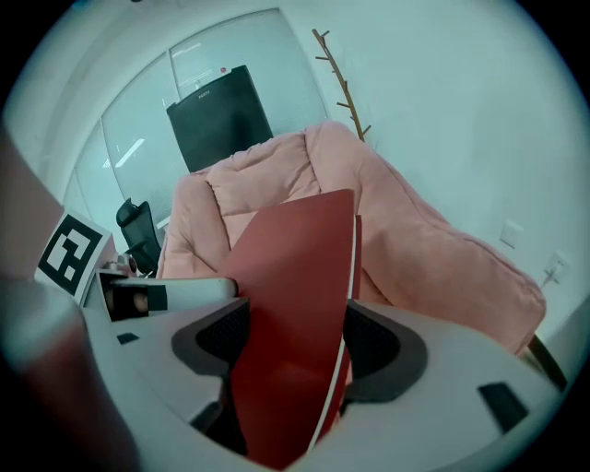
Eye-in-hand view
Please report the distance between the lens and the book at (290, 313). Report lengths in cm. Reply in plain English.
Approximately 8.4 cm.
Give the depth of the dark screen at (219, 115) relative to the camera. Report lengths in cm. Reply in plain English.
Depth: 42.0 cm.
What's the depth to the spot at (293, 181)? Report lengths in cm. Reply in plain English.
The camera is 41.3 cm from the spot at (293, 181).
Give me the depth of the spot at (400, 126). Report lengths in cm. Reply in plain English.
Its depth is about 60.9 cm.
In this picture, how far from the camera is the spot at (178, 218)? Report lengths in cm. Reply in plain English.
The spot at (178, 218) sits about 33.1 cm away.
